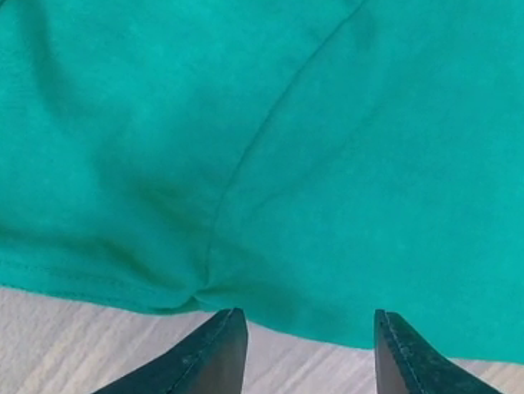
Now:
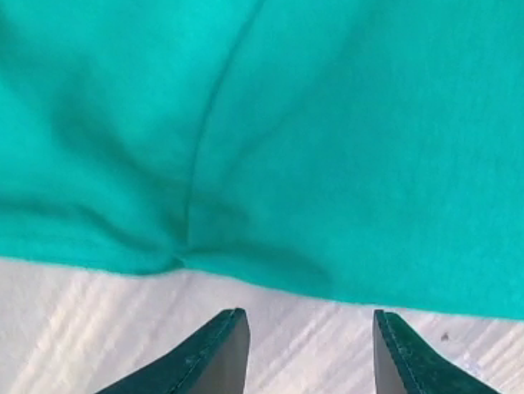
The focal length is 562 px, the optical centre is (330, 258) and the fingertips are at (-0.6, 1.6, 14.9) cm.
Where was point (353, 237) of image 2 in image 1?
[358, 283]
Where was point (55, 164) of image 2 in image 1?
[90, 203]
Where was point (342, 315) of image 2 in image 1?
[338, 356]
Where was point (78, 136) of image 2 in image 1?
[115, 179]
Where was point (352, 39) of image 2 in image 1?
[374, 109]
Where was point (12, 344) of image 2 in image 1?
out of view
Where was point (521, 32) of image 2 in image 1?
[512, 112]
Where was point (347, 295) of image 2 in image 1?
[345, 338]
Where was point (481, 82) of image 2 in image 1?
[478, 151]
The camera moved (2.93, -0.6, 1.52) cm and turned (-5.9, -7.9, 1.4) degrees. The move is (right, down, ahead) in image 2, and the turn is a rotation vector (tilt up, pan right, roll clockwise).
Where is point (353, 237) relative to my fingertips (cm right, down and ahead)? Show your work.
In image 1: (358, 283)
Lens distortion: small
Without the rotation = (358, 283) rotated by (5.9, 7.9, -1.4) degrees = (437, 223)
Disparity in x = 437 − 353 = 84 px
Pixels from centre = 437 − 330 = 107 px
Depth = (focal length × move right − pixels from centre × move ahead) / disparity = (562 × 2.93 − 107 × 1.52) / 84 = (1646.66 − 162.64) / 84 = 1484.02 / 84 = 17.7 cm
Right of the camera = (x − centre x) × depth / focal length = (353 − 330) × 17.7 / 562 = 0.7 cm
Down from the camera = (y − centre y) × depth / focal length = (237 − 258) × 17.7 / 562 = -0.7 cm
Offset = (right, down, depth) − fingertips = (0.7, -0.7, 17.7) − (-0.6, 1.6, 14.9) = (1.3, -2.3, 2.8) cm
Would closing now pinch that exact spot? no
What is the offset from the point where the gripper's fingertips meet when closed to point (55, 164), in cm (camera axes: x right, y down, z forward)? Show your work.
In image 1: (90, 203)
Lens distortion: small
Without the rotation = (90, 203) rotated by (5.9, 7.9, -1.4) degrees = (172, 153)
Disparity in x = 172 − 55 = 117 px
Pixels from centre = 172 − 330 = -158 px
Depth = (focal length × move right − pixels from centre × move ahead) / disparity = (562 × 2.93 − (-158) × 1.52) / 117 = (1646.66 − (-240.16)) / 117 = 1886.82 / 117 = 16.1 cm
Right of the camera = (x − centre x) × depth / focal length = (55 − 330) × 16.1 / 562 = -7.9 cm
Down from the camera = (y − centre y) × depth / focal length = (164 − 258) × 16.1 / 562 = -2.7 cm
Offset = (right, down, depth) − fingertips = (-7.9, -2.7, 16.1) − (-0.6, 1.6, 14.9) = (-7.3, -4.3, 1.2) cm
Would closing now pinch that exact spot? no
